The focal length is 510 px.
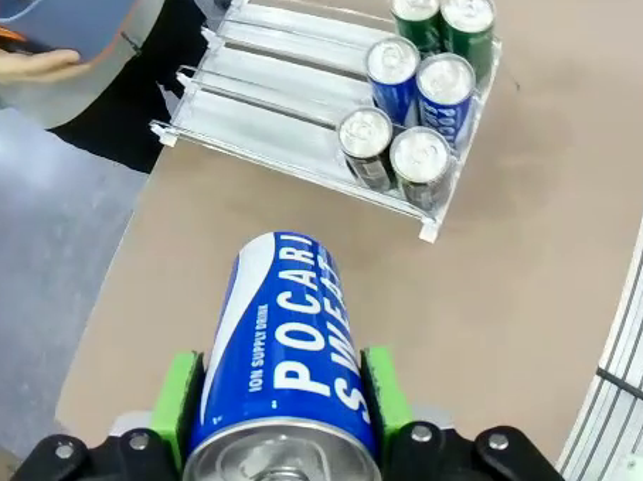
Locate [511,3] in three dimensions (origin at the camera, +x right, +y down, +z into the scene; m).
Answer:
(0.251, -0.302, 0.579)

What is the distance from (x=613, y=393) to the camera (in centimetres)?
57.2

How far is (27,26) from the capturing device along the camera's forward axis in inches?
13.37

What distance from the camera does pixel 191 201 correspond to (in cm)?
63.0

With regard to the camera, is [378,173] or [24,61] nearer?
[24,61]

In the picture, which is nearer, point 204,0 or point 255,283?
point 255,283

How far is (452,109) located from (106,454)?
41.1 centimetres

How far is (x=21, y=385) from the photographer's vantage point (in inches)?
65.42

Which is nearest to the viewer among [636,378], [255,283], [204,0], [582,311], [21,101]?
[255,283]

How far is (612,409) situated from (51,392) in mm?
1753

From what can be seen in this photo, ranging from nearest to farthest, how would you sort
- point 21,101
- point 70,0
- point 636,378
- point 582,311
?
1. point 70,0
2. point 582,311
3. point 636,378
4. point 21,101

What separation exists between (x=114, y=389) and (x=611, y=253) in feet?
2.041

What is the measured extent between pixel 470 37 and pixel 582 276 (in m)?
0.277

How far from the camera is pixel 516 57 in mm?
565

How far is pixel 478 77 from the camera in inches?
20.48

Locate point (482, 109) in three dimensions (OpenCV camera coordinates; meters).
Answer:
(0.190, -0.151, 0.564)

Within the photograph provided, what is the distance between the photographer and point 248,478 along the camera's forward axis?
0.356 feet

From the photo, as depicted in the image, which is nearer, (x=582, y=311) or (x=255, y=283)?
(x=255, y=283)

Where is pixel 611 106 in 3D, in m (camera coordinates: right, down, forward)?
(0.348, -0.154, 0.526)

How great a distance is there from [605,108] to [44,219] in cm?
188.6

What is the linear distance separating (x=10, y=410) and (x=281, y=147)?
174.0 cm

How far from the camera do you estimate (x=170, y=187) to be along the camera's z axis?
25.27 inches

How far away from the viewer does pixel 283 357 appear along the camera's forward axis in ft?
0.410
